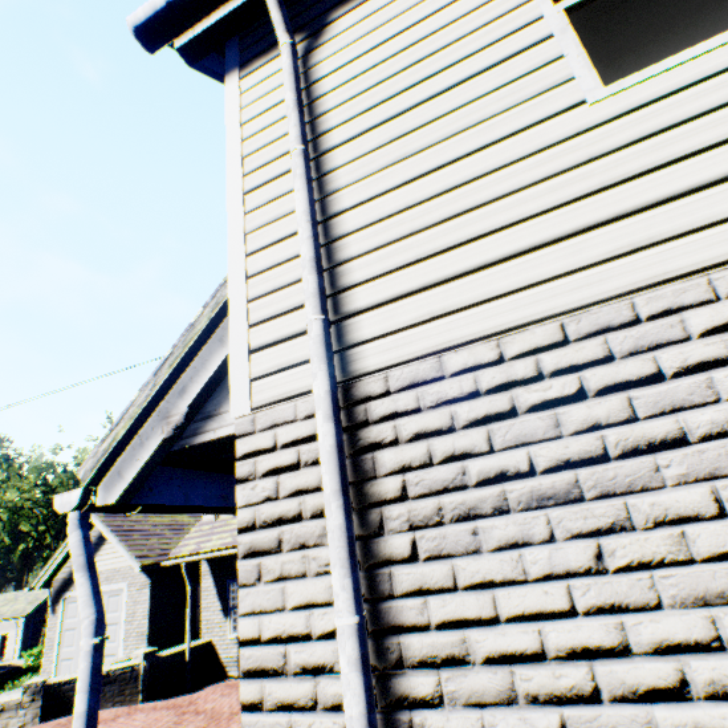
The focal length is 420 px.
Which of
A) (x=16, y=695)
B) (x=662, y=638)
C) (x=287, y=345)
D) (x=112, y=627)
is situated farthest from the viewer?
(x=112, y=627)

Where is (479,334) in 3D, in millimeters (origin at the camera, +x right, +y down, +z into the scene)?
(503, -126, 1840)

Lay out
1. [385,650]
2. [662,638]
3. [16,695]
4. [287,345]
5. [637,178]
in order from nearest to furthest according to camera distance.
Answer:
[662,638] < [385,650] < [637,178] < [287,345] < [16,695]

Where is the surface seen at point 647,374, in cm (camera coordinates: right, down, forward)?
(103, 4, 151)

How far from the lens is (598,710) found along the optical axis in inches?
50.4

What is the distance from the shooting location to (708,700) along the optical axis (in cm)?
118

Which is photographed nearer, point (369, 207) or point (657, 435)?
point (657, 435)

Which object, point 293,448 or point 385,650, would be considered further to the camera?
point 293,448

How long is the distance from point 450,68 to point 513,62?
363 mm

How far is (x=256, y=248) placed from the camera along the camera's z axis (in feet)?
8.65

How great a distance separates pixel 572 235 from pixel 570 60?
976mm

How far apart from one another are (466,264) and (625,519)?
3.98 feet

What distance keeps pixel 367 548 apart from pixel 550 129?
2090 mm

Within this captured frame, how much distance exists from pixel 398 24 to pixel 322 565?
3188 millimetres

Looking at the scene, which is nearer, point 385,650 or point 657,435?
point 657,435

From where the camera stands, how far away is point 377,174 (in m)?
2.40

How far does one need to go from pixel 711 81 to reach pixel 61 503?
13.2ft

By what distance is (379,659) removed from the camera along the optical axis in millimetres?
1596

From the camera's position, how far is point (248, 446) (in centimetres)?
218

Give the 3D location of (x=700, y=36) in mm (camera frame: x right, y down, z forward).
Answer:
(3179, -3088, 3976)

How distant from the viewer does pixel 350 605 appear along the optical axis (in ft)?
5.20

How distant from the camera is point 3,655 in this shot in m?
43.1

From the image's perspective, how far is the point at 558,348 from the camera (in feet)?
5.51
